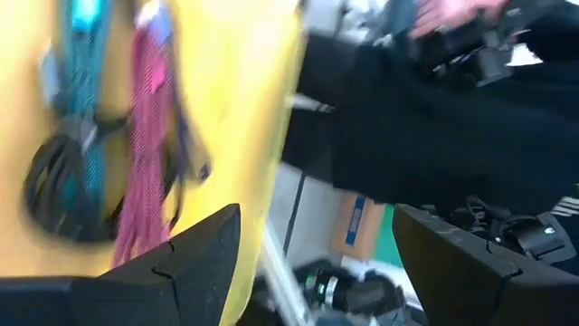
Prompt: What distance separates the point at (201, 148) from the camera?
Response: Around 25.5 cm

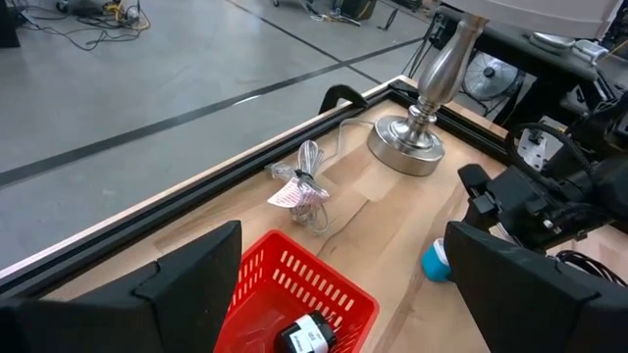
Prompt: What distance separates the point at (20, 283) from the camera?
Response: Around 23.9 cm

